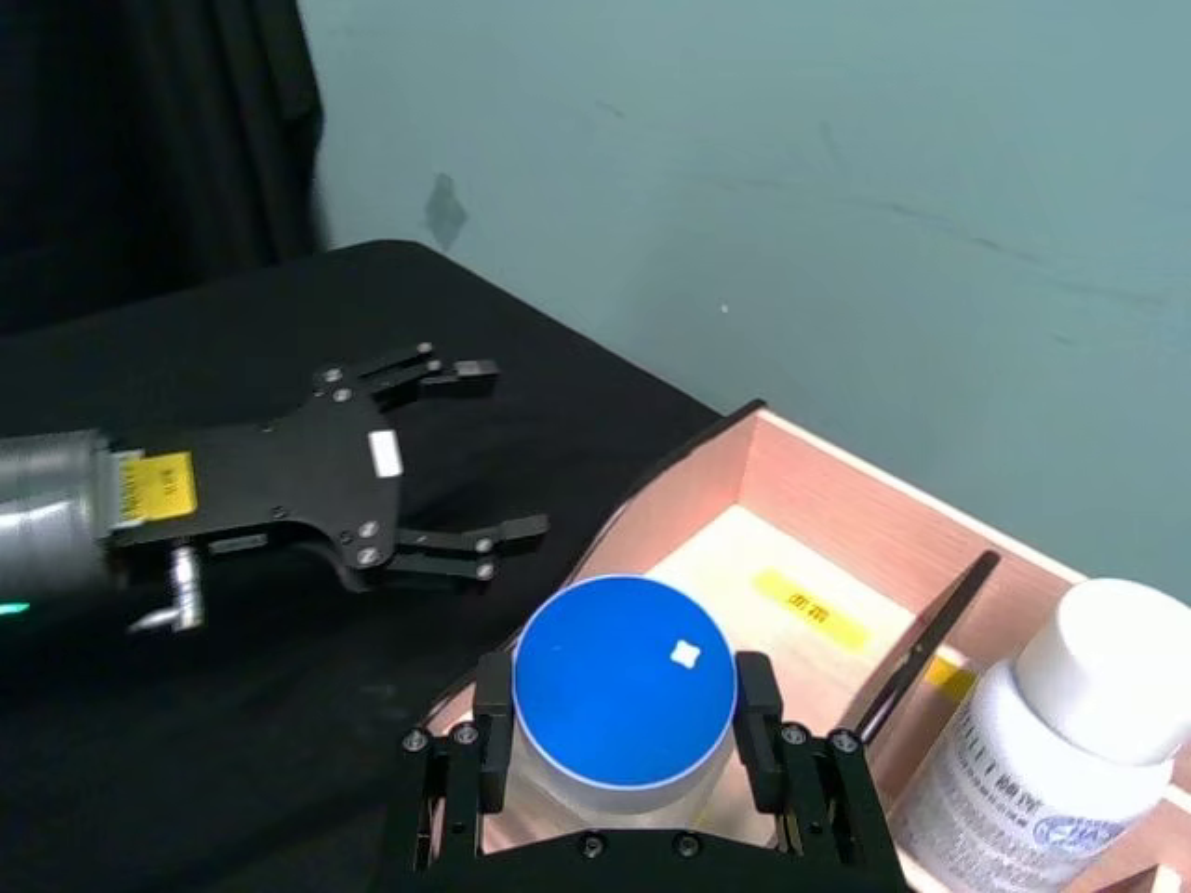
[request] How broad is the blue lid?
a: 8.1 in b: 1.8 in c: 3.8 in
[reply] b: 1.8 in
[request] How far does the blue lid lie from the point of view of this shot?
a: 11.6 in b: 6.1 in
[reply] b: 6.1 in
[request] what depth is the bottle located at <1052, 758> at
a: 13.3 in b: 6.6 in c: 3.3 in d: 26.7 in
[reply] b: 6.6 in
